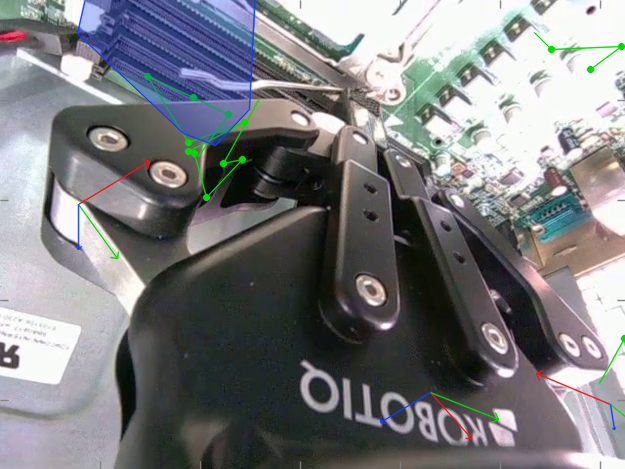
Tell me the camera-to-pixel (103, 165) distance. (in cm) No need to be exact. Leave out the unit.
6
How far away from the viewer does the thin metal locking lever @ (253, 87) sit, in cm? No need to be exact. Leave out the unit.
15
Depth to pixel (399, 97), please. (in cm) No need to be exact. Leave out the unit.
15
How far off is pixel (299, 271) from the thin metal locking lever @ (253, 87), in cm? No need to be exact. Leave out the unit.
11
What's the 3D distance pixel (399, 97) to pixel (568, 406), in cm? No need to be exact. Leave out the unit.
14
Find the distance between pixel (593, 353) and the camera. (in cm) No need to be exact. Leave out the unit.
8
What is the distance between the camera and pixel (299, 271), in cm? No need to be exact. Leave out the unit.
7
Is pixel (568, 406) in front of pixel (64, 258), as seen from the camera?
Nope
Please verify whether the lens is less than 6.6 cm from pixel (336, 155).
Nope
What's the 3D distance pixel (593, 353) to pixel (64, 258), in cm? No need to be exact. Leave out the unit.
12
